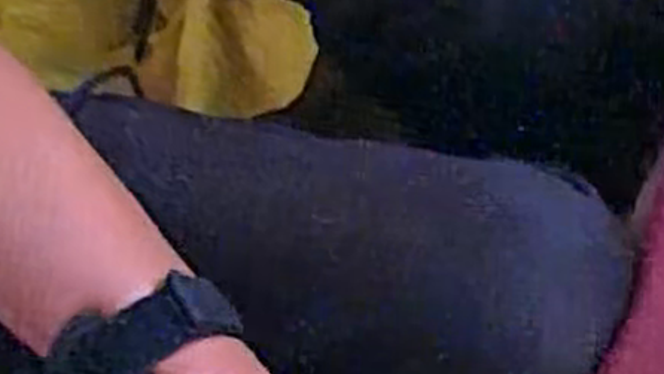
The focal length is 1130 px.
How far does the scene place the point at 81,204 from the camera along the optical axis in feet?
1.19

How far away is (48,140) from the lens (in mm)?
368

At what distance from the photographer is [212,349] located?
0.35m

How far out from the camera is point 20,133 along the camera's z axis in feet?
1.20

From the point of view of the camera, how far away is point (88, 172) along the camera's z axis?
36.8cm

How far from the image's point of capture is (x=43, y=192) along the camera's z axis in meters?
0.36
